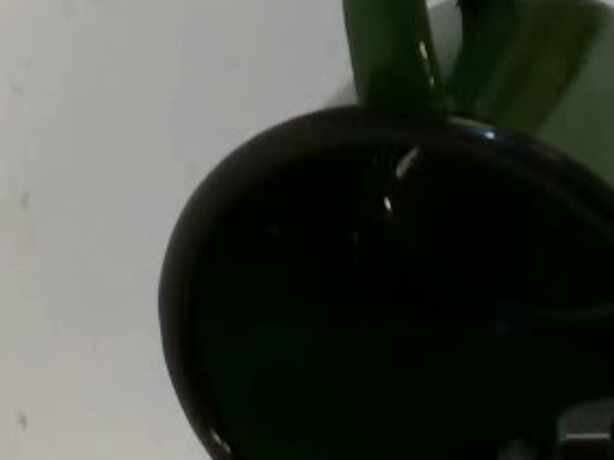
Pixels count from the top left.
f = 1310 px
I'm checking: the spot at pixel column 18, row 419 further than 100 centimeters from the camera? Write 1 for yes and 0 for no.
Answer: 0
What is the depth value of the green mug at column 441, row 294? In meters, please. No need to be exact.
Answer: ~0.24 meters.
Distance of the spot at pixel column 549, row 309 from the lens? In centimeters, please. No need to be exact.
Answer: ~23 centimeters.
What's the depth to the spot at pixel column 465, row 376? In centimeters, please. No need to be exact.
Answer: ~23 centimeters.
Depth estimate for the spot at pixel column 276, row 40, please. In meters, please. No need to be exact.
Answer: ~0.44 meters.
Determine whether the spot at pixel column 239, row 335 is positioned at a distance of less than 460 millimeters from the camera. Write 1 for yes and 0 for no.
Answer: 1
